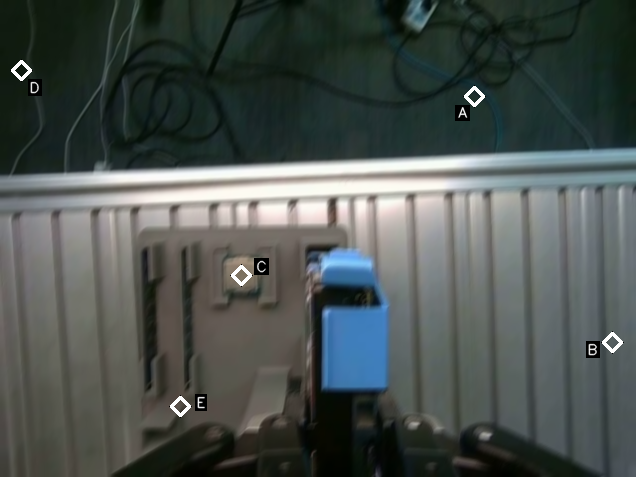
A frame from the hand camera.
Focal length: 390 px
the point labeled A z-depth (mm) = 1250
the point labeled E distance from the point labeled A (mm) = 1245
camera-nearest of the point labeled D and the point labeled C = point labeled C
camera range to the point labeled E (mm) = 389
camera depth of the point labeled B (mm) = 409
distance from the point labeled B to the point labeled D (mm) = 1633
